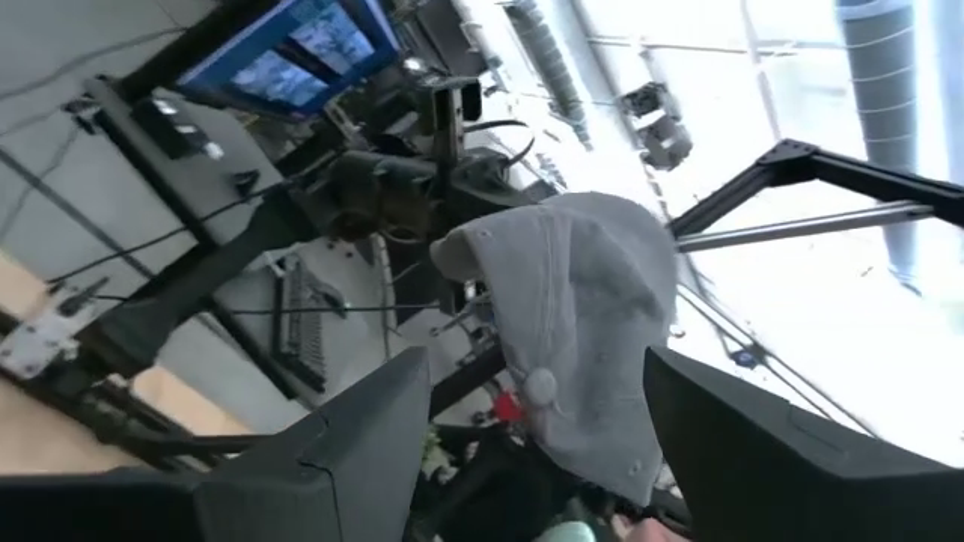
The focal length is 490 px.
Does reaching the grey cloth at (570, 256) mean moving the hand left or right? Right.
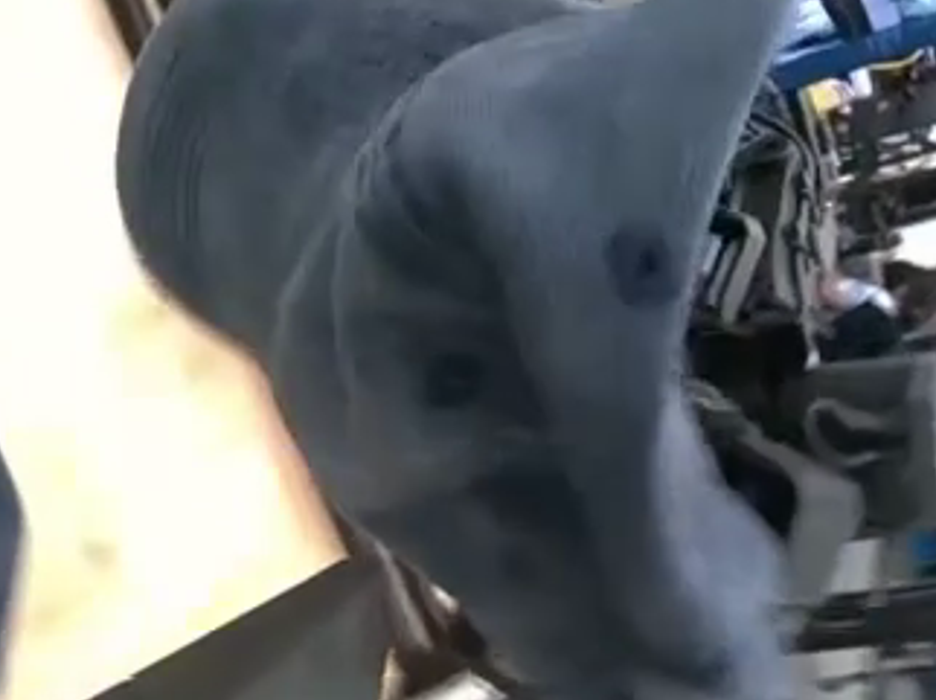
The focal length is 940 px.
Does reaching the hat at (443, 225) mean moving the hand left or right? Left.
